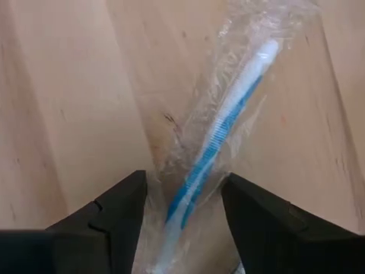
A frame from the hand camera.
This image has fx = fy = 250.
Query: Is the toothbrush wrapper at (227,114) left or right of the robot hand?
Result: right
